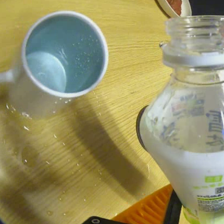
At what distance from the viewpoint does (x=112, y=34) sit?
318 millimetres

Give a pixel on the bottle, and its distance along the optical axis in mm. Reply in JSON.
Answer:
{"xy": [206, 125], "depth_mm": 58}

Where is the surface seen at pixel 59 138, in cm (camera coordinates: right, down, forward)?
(-7.3, 3.7, 22.7)

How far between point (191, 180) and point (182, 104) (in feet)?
0.127

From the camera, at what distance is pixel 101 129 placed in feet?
0.881

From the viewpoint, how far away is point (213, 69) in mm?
54

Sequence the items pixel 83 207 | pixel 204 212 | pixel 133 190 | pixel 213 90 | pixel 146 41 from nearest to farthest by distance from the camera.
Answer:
1. pixel 213 90
2. pixel 204 212
3. pixel 83 207
4. pixel 133 190
5. pixel 146 41

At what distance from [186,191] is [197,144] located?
1.63 inches

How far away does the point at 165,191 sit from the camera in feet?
0.417

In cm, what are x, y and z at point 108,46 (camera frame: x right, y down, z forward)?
(-1.8, -13.0, 30.9)

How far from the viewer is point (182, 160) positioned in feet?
0.204

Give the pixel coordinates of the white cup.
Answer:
[62,57]

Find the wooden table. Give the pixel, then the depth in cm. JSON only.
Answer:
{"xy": [86, 153], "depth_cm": 24.5}

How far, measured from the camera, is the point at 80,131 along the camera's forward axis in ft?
0.810

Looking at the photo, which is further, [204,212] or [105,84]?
[105,84]

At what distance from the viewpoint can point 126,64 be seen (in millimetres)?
332

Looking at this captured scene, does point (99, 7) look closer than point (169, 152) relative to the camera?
No

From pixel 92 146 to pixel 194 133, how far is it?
0.206 meters

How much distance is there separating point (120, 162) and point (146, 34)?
0.315 m

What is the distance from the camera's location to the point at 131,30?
0.351 meters
